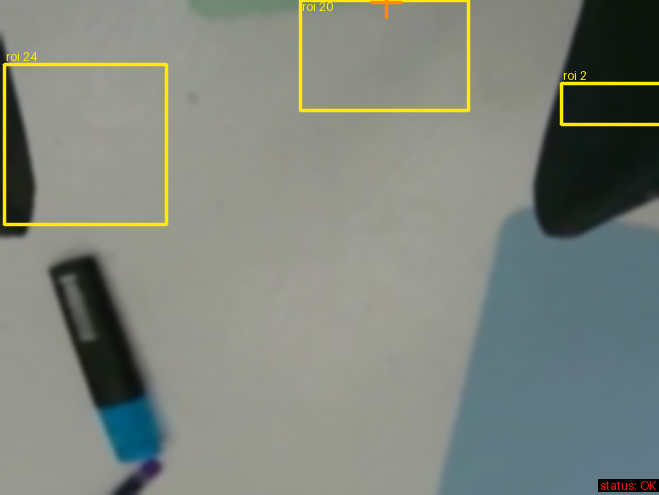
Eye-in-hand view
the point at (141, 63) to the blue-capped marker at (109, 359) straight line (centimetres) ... 14
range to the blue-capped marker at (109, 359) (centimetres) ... 39
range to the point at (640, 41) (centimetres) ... 12
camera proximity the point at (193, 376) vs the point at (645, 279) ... point at (645, 279)
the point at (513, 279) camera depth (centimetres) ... 36
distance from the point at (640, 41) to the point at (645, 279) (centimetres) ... 25
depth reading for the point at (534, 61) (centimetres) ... 33
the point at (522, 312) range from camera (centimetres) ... 36
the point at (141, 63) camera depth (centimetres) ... 36
